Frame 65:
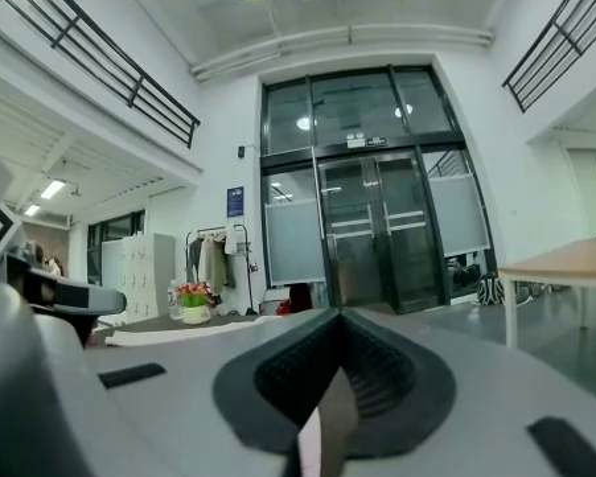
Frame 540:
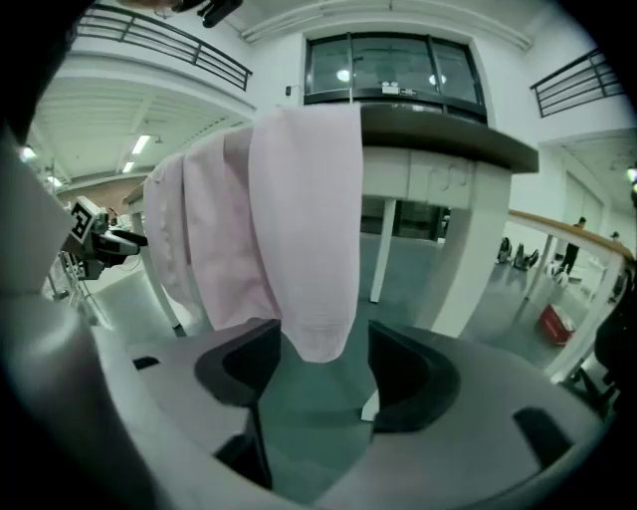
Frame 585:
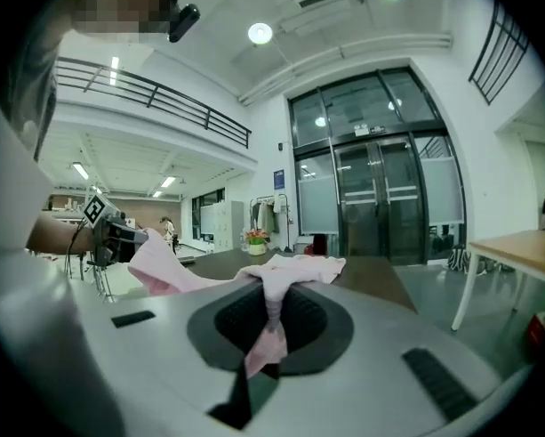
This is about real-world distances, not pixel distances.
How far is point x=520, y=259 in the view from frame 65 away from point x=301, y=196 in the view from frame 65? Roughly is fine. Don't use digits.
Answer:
three hundred forty-three centimetres
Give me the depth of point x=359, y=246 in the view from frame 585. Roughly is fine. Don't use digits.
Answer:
two hundred thirty-three centimetres
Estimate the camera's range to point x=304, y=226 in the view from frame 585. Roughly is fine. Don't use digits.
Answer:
three hundred five centimetres
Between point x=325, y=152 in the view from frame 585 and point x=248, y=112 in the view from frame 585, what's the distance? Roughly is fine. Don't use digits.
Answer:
two hundred ninety-three centimetres
